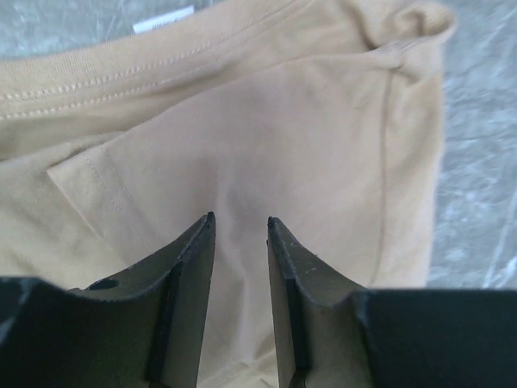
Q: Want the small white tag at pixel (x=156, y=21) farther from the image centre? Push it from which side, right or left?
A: Right
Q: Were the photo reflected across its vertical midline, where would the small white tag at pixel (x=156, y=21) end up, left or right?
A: Right
